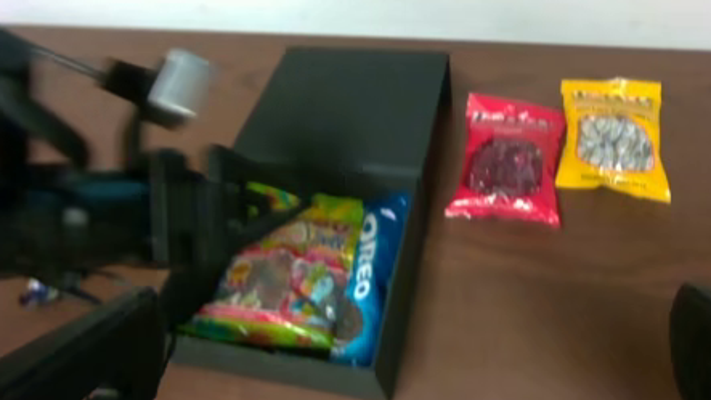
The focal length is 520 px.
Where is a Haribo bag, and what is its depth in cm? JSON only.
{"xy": [515, 129], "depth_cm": 58.2}
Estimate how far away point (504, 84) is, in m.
0.672
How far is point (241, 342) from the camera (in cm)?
45.0
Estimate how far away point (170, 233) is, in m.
0.284
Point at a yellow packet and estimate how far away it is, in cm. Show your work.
Location: (612, 106)
Edges: (567, 135), (658, 141)
Apparent span = √((658 - 567)² + (141 - 135)²) = 91 px
True span ≈ 9.4 cm
Depth = focal length · true span / apparent span = 520 · 9.4 / 91 = 53.7 cm
